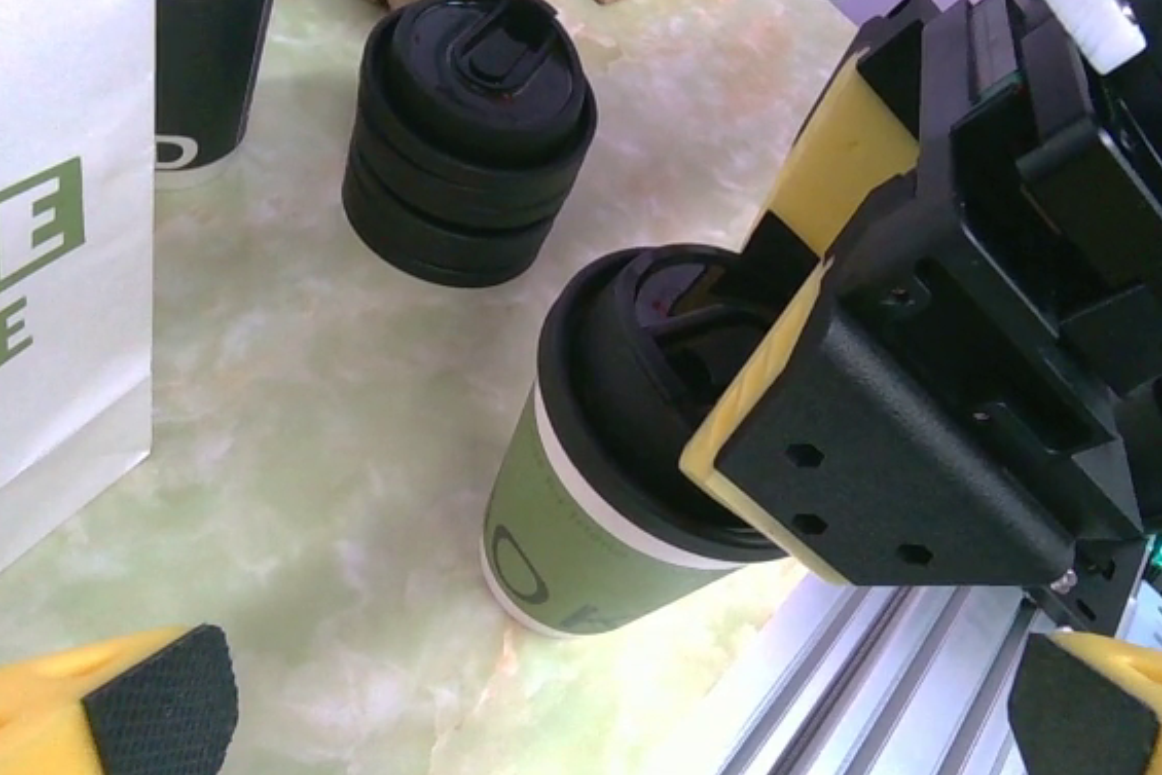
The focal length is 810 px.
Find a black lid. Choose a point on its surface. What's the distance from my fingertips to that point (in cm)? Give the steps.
Where the fingertips would meet: pixel (620, 620), depth ≈ 9.5 cm
Black lid: pixel (480, 70), depth ≈ 28.6 cm
Ahead = object depth − fingertip depth = 28.6 − 9.5 = 19.1 cm
Right of the fingertips ≈ -4.7 cm
Down from the fingertips ≈ -13.5 cm
Total distance = √(ahead² + right² + down²) = √(19.1² + (-4.7)² + (-13.5)²) = 23.9 cm
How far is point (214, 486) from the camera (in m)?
0.255
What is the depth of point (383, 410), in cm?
29.4
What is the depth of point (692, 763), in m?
0.267
